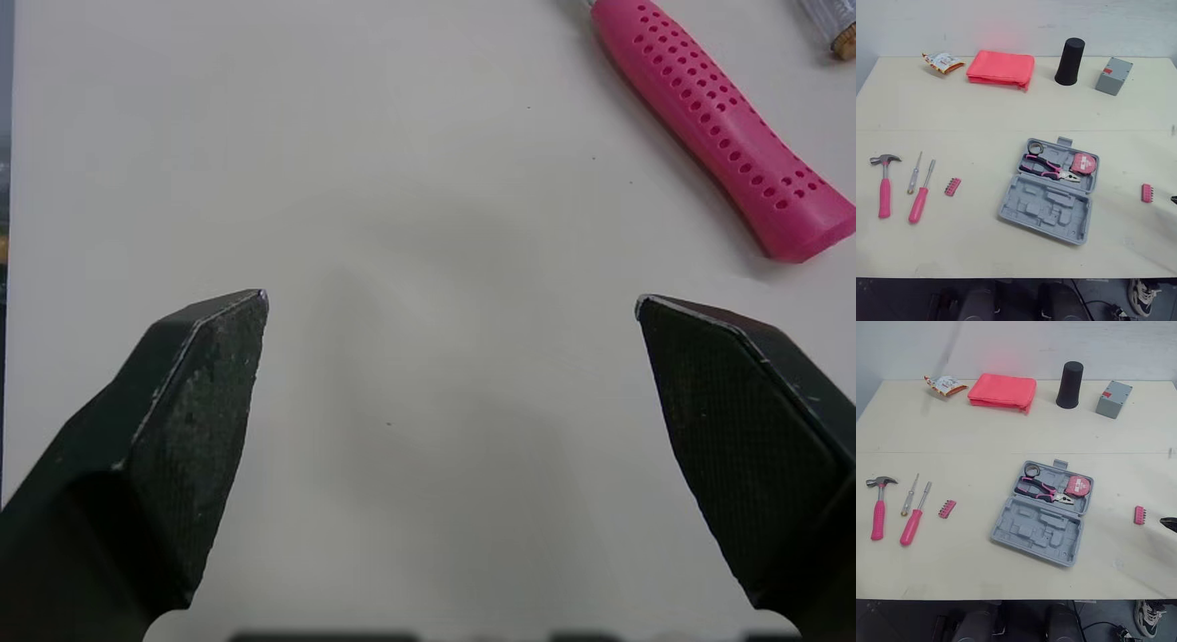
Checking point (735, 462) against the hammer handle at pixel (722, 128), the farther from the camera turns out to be the hammer handle at pixel (722, 128).
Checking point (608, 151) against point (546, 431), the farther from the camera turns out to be point (608, 151).
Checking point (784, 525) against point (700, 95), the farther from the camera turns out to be point (700, 95).
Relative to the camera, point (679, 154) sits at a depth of sixteen centimetres.
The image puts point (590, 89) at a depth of eighteen centimetres.
